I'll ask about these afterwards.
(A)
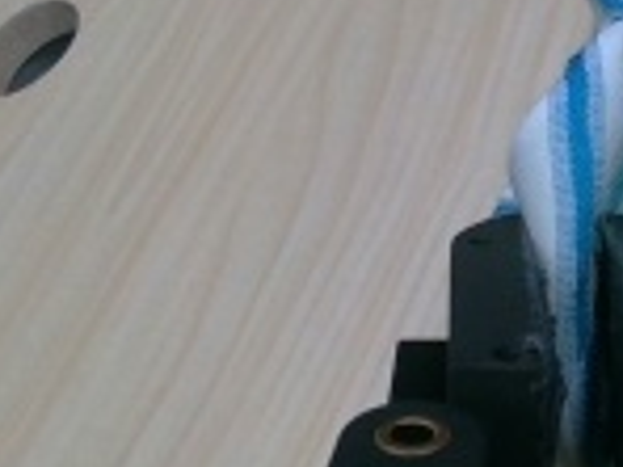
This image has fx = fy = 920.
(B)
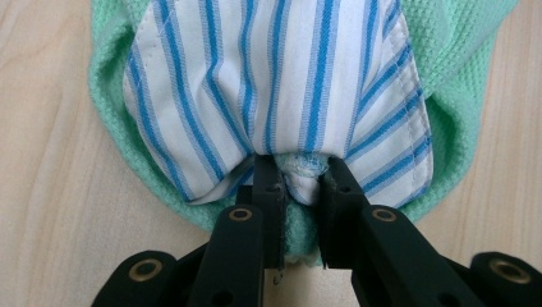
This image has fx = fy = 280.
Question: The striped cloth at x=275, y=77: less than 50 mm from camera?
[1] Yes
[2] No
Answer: [2]

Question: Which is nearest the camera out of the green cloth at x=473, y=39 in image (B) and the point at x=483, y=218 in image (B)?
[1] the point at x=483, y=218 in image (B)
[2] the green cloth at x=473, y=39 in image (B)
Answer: [2]

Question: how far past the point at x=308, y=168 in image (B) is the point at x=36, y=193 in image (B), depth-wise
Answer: 21 mm

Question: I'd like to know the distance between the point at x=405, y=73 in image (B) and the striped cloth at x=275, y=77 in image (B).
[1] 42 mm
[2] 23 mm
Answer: [1]

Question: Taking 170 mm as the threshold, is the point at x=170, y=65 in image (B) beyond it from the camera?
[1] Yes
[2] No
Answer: [2]

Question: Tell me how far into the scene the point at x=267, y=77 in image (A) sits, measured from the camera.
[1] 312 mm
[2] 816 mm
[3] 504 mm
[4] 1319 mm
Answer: [1]

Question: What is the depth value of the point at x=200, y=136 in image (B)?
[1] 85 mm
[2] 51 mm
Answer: [1]

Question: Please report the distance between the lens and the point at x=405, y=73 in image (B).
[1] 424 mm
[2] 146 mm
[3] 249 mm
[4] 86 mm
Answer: [4]

